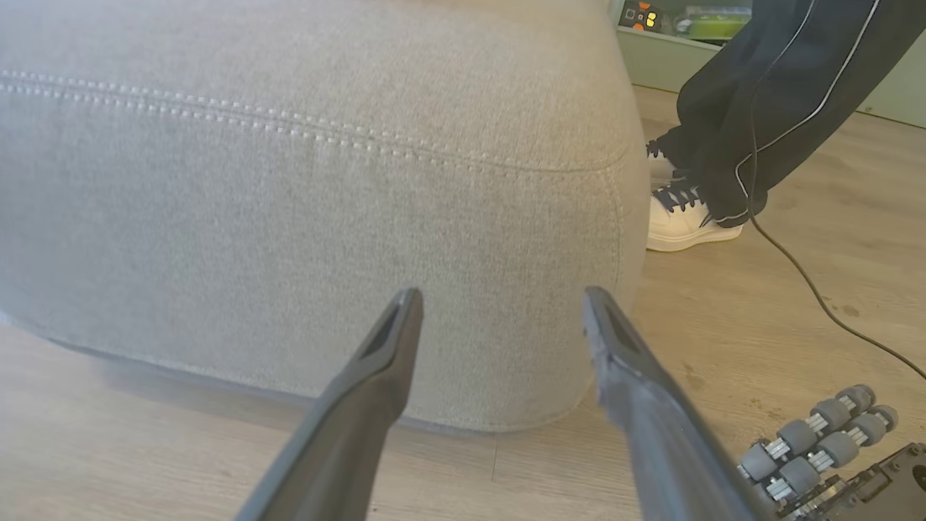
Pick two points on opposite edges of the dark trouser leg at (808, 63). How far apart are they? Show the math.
Physical size: about 19.3 cm
Edges: (753, 19), (858, 104)
Apparent size = sqrt((858 - 753)^2 + (104 - 19)^2) = 135 px
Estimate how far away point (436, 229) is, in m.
0.221
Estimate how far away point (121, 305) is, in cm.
28.3
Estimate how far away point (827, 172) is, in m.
1.183
